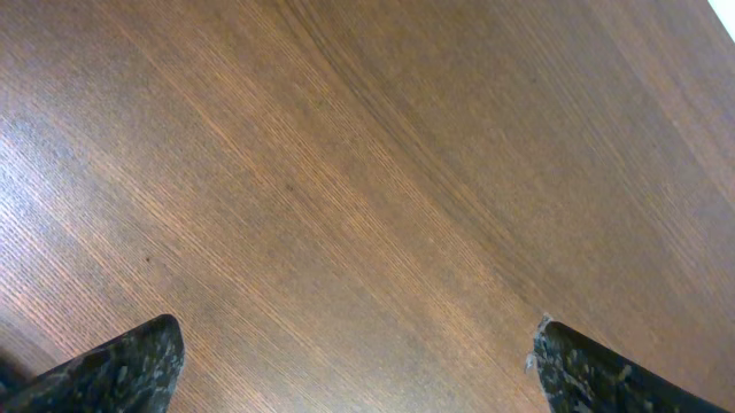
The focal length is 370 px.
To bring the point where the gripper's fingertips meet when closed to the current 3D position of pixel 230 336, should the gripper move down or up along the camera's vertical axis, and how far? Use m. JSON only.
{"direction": "down", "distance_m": 0.069}

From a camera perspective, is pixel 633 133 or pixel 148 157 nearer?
pixel 148 157

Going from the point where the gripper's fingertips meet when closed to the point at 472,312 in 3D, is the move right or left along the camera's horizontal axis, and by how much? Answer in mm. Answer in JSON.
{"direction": "right", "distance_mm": 99}

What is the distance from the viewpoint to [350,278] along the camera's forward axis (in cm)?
32.2

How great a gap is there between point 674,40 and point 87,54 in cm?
59.0

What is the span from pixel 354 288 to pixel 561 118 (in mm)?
273

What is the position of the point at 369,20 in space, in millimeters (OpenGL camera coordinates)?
(1, 167, -332)

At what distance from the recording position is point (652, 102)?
0.42 meters

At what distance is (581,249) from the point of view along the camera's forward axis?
0.39m

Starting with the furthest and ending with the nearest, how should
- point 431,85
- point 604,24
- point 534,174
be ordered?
point 604,24
point 534,174
point 431,85

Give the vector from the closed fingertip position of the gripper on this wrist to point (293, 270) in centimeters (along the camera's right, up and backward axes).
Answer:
(-6.1, -1.9, -21.4)

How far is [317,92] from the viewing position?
0.32 meters

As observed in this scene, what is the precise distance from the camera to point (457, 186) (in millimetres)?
350

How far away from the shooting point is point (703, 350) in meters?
0.43

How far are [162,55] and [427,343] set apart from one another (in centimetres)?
32.7

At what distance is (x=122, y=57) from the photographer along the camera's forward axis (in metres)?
0.28

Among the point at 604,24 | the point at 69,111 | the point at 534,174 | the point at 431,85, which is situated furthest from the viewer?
the point at 604,24

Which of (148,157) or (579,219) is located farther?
(579,219)

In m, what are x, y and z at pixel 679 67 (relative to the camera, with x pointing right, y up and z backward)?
(0.362, 0.163, -0.429)

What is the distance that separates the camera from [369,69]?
0.33 meters

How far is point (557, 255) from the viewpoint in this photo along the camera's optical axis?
37.8cm

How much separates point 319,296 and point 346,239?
53 millimetres

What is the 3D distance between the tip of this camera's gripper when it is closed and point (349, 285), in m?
0.23

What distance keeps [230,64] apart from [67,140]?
0.13 metres

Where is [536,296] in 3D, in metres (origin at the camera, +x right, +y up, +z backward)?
(0.168, -0.089, -0.370)

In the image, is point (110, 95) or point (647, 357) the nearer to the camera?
point (110, 95)

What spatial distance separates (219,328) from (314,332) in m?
0.07
